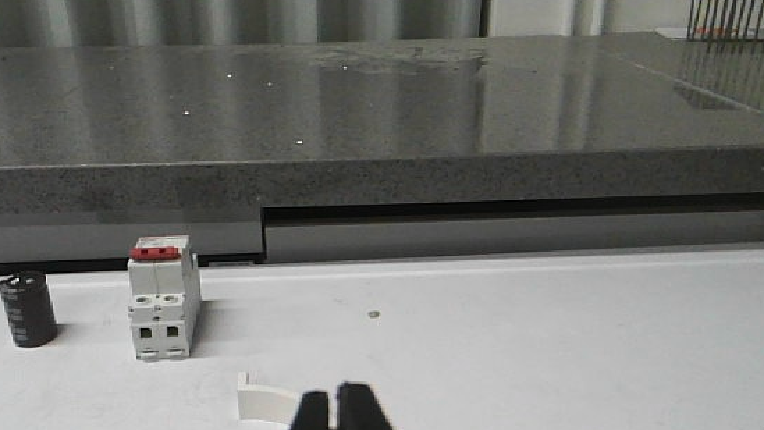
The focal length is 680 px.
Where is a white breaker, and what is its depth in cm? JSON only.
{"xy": [164, 277], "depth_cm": 45.7}
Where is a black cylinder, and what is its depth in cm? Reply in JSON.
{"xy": [25, 291], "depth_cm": 46.1}
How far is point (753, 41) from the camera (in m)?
0.990
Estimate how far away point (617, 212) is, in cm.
59.4
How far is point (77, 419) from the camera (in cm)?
41.2
